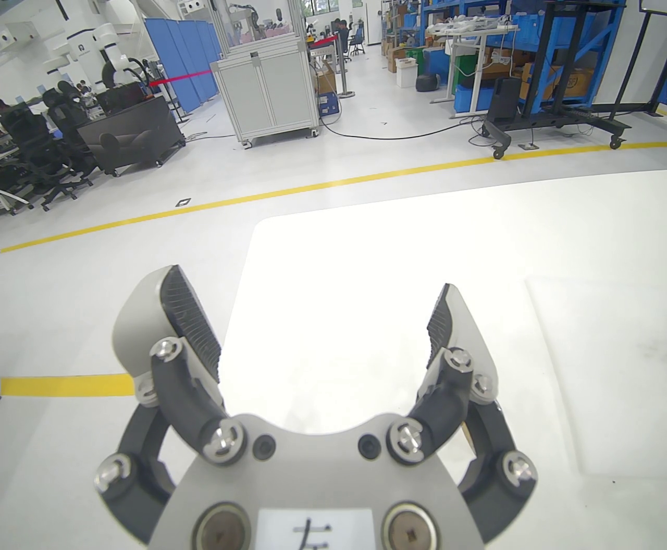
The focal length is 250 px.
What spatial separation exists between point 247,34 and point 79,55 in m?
1.74

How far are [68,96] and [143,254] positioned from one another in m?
2.40

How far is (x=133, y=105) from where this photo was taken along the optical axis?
249.7 cm

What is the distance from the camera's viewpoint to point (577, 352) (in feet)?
0.73

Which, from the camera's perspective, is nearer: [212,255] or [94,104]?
[212,255]

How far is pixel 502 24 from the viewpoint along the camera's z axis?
1983 millimetres

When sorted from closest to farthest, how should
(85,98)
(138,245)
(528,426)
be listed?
(528,426)
(138,245)
(85,98)

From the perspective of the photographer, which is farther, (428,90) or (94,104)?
(428,90)

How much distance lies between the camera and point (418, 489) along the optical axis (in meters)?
0.05

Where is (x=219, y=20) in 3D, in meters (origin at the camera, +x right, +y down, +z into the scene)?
(-1.005, -2.442, 2.206)

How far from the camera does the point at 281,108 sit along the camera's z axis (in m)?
2.57

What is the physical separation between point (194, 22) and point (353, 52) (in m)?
3.63

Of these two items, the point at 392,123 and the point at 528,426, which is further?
the point at 392,123

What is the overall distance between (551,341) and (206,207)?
215.5 cm

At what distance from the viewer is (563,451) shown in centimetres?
17.8

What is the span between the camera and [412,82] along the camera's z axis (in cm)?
358.9

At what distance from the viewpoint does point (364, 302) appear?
0.30 metres

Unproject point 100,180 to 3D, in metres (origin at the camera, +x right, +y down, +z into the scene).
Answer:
(-2.779, -1.173, 2.938)

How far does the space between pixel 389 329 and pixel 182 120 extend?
573.3 cm

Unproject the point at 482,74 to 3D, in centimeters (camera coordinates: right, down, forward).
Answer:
(152.1, -193.3, 225.4)

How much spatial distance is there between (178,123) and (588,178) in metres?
5.56

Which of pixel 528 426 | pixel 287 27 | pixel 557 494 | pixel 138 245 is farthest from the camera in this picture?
pixel 287 27

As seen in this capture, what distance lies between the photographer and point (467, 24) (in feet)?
6.77
